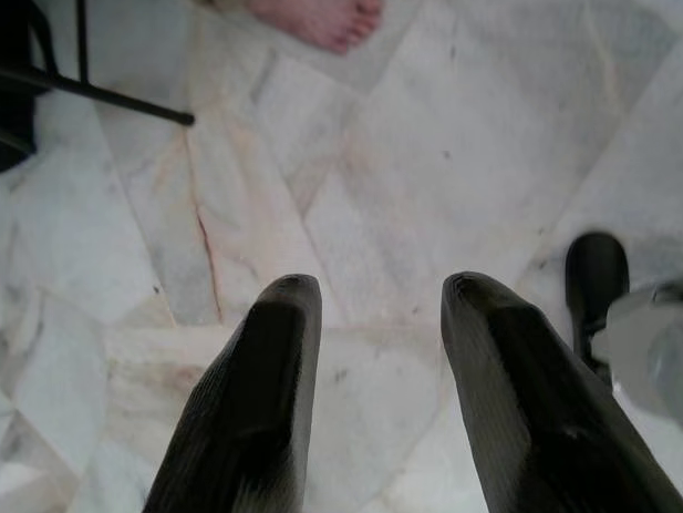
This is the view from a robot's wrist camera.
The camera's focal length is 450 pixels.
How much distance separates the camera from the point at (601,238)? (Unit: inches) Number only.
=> 21.9
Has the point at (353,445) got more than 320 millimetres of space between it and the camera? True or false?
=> True.
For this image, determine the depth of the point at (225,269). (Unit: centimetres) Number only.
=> 78.1
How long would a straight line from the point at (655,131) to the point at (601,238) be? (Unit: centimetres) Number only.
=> 15.5
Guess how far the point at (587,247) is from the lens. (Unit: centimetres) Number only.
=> 55.9
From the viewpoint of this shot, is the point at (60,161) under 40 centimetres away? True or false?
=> False.
